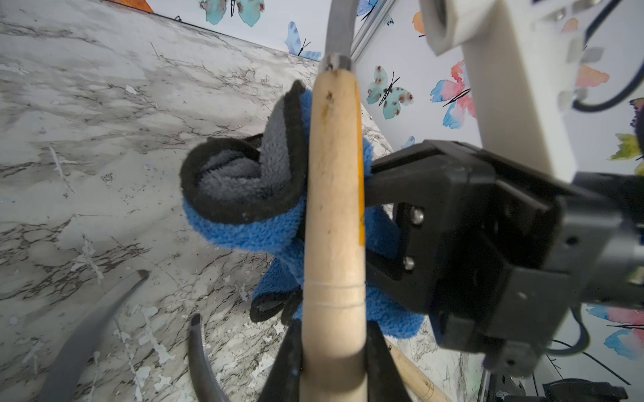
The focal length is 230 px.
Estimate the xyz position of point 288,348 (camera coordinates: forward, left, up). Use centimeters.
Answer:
(7.3, 1.2, -4.4)

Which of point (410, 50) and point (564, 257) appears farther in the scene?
point (410, 50)

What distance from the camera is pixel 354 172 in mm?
83

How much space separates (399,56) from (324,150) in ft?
2.170

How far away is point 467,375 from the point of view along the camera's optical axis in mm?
360

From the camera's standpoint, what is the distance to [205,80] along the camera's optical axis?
33.6cm

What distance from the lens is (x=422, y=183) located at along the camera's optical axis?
82 millimetres

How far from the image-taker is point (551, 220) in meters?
0.061

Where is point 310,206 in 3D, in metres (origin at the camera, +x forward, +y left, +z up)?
(0.082, 0.005, -0.001)

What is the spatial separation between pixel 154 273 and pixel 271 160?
0.177 m

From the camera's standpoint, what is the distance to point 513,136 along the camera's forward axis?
3.39 inches

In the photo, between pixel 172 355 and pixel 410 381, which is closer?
pixel 172 355

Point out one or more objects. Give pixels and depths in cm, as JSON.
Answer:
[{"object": "fluffy blue rag", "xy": [264, 230], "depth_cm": 8.5}]

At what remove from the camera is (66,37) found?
0.247 m

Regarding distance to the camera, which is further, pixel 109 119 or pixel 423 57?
pixel 423 57

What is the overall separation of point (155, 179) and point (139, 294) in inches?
4.18

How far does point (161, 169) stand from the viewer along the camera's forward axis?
23.8 cm

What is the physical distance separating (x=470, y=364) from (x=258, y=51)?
2.190ft
